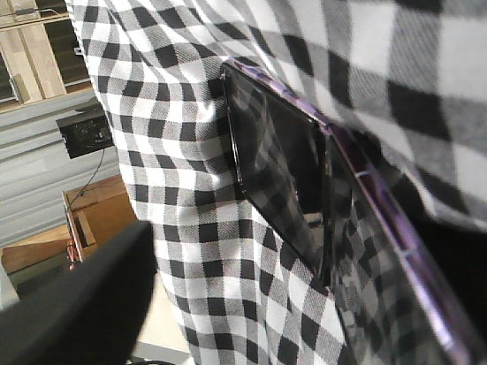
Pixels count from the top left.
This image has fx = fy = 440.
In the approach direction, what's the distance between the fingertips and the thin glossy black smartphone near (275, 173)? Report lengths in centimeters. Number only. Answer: 5.4
